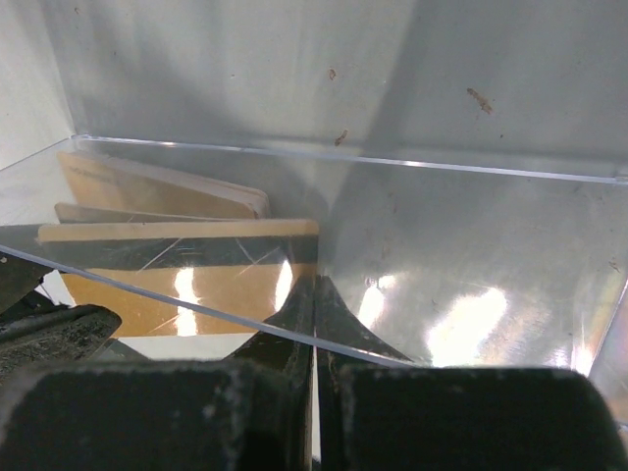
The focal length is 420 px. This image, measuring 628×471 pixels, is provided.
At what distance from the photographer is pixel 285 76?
11.2 centimetres

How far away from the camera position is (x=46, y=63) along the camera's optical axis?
0.15m

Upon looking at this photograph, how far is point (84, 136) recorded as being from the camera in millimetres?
168

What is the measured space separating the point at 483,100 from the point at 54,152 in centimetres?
17.6

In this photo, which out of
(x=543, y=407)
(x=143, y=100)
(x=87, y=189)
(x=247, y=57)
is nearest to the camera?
(x=543, y=407)

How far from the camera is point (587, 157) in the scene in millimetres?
91

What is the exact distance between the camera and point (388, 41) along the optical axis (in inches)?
3.75

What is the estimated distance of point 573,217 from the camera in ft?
0.33

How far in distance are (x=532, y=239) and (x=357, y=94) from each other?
0.06 m

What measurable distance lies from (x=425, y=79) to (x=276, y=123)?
0.148 feet

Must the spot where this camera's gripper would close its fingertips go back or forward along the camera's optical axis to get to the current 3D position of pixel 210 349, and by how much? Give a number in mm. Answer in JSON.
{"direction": "forward", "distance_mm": 89}

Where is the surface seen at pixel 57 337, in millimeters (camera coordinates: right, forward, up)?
(-71, 117, -28)

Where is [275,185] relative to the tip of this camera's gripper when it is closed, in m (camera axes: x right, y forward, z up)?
(-0.013, -0.011, 0.034)

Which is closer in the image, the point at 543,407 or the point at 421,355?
the point at 543,407

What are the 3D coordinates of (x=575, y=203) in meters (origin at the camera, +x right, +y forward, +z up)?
(0.061, 0.098, 0.007)

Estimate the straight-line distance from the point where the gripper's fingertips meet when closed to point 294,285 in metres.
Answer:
0.02

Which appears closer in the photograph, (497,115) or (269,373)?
(269,373)

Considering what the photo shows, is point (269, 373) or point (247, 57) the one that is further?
point (247, 57)

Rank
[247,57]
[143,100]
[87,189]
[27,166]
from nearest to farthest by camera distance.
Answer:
1. [247,57]
2. [143,100]
3. [87,189]
4. [27,166]

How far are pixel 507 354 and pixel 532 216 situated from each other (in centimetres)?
5.4

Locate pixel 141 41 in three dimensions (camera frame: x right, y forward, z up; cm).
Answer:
(-5.2, 12.7, 5.8)

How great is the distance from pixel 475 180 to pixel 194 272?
0.287 feet

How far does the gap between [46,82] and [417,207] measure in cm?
14.5

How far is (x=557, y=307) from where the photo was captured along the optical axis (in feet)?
0.38

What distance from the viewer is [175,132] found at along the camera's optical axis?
14.4 centimetres

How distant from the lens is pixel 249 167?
5.43 inches

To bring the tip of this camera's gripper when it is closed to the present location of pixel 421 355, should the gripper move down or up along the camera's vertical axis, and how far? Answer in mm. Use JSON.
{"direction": "down", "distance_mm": 27}
